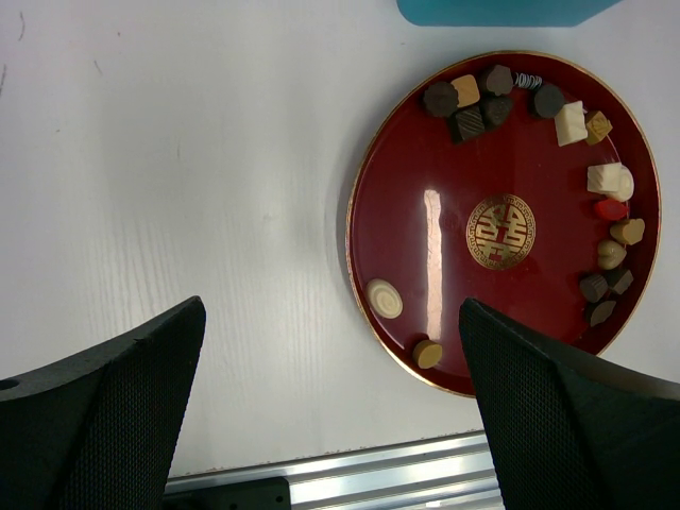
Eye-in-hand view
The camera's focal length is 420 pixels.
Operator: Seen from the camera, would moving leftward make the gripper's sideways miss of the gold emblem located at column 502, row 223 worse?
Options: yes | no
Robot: yes
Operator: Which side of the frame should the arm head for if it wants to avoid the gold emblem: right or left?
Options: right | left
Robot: left
